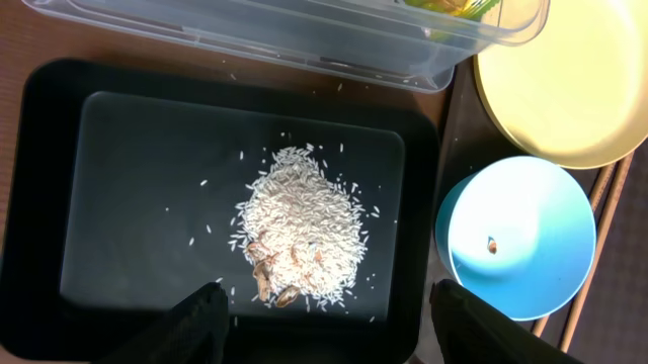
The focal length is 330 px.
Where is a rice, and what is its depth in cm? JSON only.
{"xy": [303, 228], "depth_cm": 25.7}
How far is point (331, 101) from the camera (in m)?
0.241
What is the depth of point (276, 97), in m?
0.238
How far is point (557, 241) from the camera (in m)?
0.267
